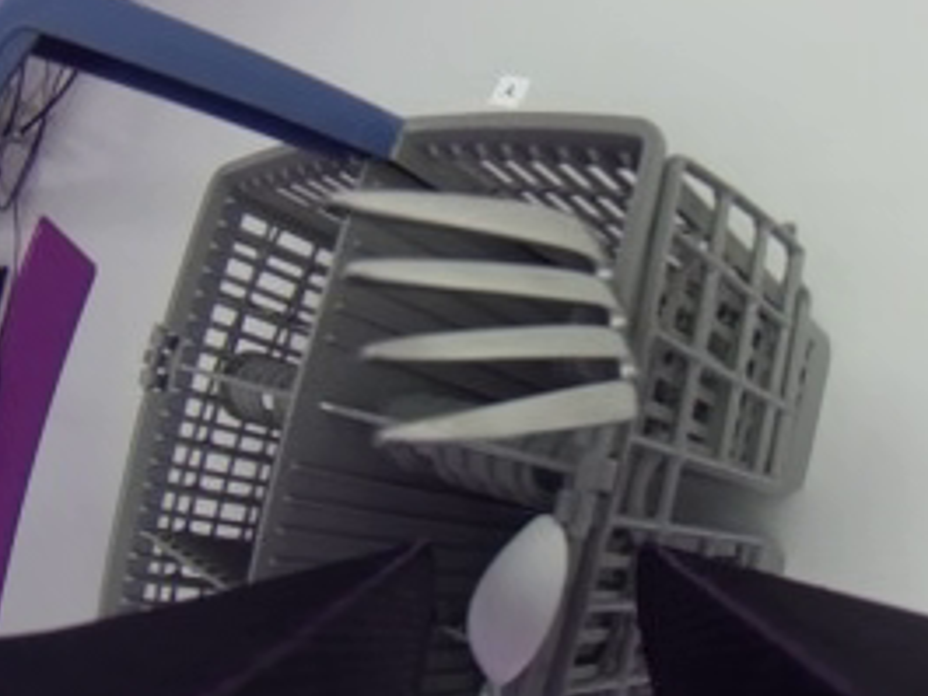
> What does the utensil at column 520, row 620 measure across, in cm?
Probably around 1.3 cm.
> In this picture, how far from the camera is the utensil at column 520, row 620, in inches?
The utensil at column 520, row 620 sits about 4.6 in away.
